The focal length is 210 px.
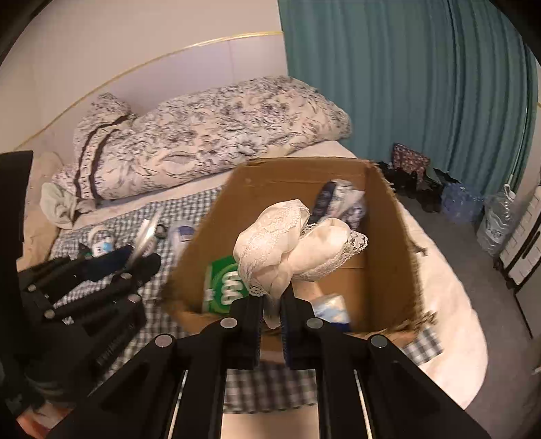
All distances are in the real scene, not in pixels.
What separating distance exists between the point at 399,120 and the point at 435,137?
0.464 metres

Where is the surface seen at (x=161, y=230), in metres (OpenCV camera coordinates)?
(-0.269, 0.026, 0.474)

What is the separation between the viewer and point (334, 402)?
0.038m

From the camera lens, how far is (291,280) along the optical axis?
0.113 meters

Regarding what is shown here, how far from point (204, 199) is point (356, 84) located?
1.325m

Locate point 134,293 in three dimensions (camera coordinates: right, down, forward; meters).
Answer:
(-0.078, 0.042, 0.097)

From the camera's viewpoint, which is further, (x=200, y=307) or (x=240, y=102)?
(x=240, y=102)

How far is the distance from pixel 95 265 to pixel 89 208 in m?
0.849

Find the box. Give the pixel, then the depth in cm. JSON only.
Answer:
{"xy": [390, 231], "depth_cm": 21.8}

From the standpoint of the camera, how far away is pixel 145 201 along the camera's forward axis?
0.627 m

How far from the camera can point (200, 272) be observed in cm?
22.7

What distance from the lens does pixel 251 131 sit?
64.6 centimetres

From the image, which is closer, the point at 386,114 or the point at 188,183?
the point at 188,183

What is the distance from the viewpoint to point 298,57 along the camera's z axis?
1.030 meters

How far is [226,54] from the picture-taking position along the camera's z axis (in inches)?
37.28

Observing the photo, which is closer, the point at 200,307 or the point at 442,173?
the point at 200,307

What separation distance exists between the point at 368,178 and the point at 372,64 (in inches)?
55.15

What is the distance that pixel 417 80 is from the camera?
3.649 feet
